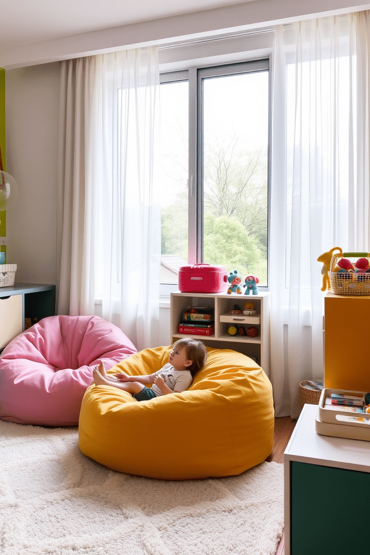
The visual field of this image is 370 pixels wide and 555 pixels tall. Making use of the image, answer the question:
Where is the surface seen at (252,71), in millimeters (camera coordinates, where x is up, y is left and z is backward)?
(1475, -479, -3423)

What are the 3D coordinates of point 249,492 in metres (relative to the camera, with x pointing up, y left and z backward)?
(-0.93, -0.28, -2.13)

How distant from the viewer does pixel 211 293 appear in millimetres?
3138

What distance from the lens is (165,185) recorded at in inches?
144

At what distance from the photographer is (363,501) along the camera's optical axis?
4.84ft

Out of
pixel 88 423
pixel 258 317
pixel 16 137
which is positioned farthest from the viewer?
pixel 16 137

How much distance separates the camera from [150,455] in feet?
7.13

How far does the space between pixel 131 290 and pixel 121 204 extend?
0.63 meters

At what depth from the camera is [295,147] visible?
308 centimetres

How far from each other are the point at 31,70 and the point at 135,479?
3.29 m

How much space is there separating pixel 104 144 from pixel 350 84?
1757 millimetres

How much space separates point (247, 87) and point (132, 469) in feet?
8.70

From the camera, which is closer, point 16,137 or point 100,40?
point 100,40

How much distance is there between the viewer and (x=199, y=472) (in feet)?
7.21

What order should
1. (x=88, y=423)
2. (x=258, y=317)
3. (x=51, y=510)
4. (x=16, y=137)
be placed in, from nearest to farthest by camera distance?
(x=51, y=510)
(x=88, y=423)
(x=258, y=317)
(x=16, y=137)

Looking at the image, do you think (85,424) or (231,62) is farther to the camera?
(231,62)

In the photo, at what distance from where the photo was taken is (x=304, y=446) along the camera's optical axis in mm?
1626

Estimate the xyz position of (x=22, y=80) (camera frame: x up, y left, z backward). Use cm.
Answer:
(164, 136, -395)

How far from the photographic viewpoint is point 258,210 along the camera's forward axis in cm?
345

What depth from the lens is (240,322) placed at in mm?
3105

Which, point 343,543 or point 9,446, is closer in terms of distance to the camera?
point 343,543

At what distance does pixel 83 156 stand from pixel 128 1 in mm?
1149

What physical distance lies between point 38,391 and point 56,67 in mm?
2544
